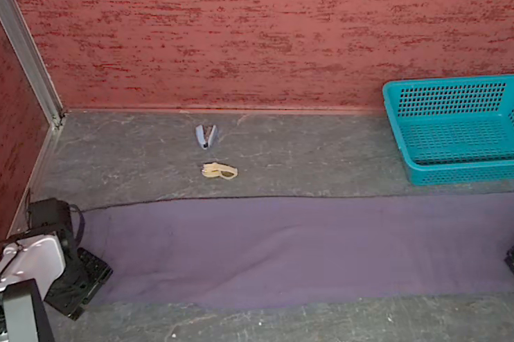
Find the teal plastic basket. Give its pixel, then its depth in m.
(474, 127), 1.214 m
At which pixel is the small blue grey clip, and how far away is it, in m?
(204, 133), 1.171 m
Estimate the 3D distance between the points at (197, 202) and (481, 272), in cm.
58.9
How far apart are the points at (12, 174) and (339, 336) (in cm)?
76.7
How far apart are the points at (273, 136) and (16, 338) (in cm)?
81.0
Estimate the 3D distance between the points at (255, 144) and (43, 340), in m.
0.760
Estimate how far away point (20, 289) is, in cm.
47.9
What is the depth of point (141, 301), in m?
0.919
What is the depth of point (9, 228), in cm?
108.6
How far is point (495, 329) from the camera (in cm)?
90.6
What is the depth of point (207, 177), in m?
1.108
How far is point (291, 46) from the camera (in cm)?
111.4
